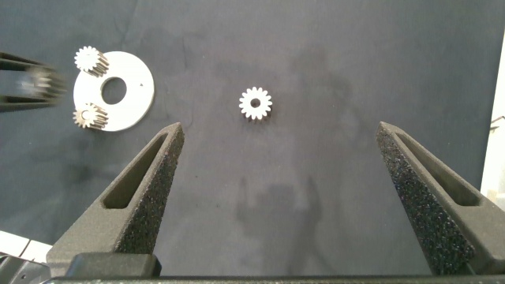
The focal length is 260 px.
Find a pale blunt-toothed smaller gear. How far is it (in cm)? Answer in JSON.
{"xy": [90, 114], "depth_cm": 39.9}
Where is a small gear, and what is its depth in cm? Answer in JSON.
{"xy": [256, 102], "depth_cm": 40.8}
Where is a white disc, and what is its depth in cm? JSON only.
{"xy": [127, 111], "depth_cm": 42.4}
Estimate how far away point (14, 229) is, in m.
0.42
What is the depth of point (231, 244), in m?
0.39
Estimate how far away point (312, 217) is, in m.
0.39
